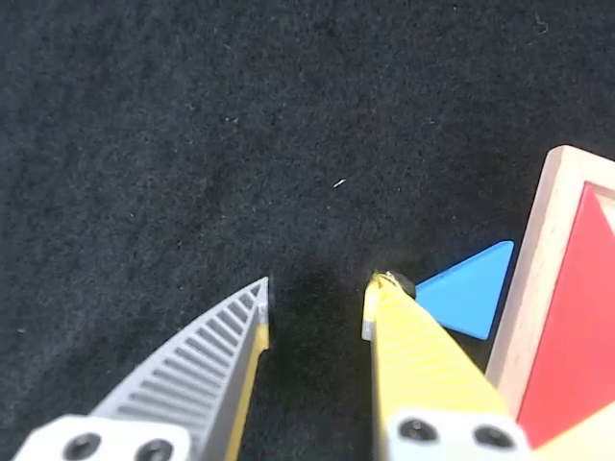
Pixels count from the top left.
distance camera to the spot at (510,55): 6.0 in
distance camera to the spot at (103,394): 5.3 in
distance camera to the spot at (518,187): 5.9 in
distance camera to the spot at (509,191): 5.9 in
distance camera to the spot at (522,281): 5.7 in
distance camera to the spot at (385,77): 5.9 in
